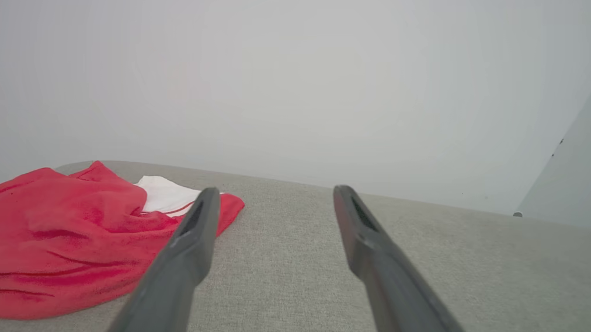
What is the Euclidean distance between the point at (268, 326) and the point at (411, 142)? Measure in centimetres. I'd say 51.4 centimetres.
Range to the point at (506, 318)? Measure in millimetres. Roughly 285 millimetres.
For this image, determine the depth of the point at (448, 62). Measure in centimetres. It's roughly 55.9 centimetres from the lens.
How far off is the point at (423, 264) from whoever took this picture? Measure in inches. It's about 12.9 inches away.
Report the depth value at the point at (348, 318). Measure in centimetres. 26.4 centimetres or so.
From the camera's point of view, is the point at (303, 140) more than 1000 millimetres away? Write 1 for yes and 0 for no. 0
